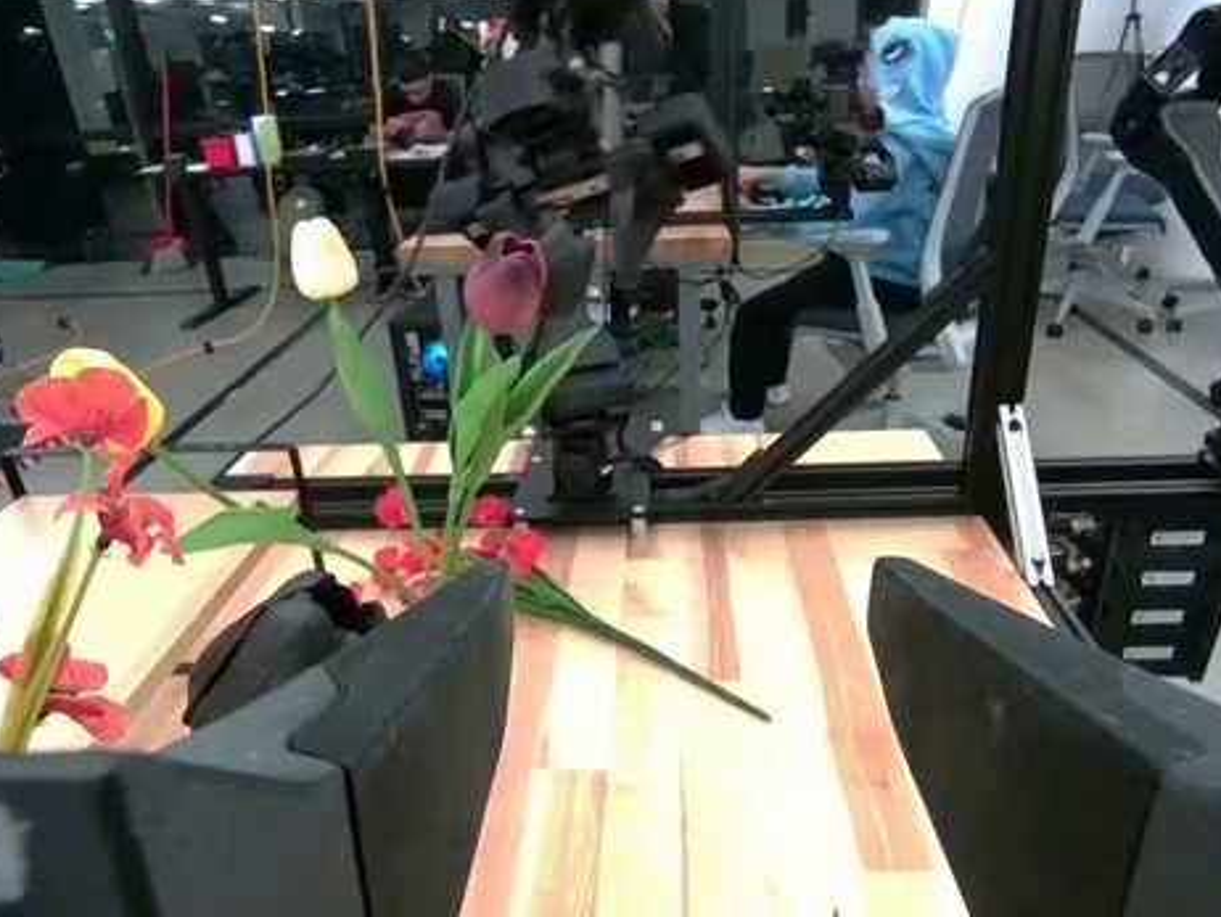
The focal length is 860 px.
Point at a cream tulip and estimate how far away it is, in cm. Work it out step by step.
Location: (326, 268)
Edge pixels: (300, 223), (337, 296)
Apparent span = √((337 − 300)² + (296 − 223)²) = 82 px
Actual span ≈ 4.4 cm
Depth = focal length × actual span ÷ apparent span = 860 × 4.4 ÷ 82 = 46.1 cm
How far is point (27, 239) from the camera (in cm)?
495.2
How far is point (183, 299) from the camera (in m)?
4.63
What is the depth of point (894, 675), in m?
0.10
